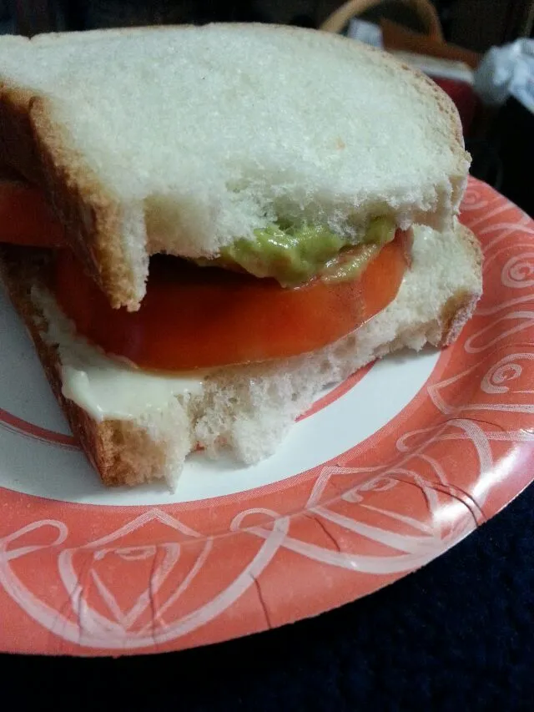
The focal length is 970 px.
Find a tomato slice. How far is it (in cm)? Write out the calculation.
Location: (224, 311)
Edge pixels: (72, 319), (392, 299)
Span in pixels = √((392 - 72)² + (319 - 299)²) = 321 px
Actual span ≈ 7.0 cm
Distance from the camera = focal length × actual span / span in pixels = 970 × 7.0 / 321 = 21.2 cm
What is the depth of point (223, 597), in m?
0.17
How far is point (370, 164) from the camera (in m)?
0.22
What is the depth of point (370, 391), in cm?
23.3
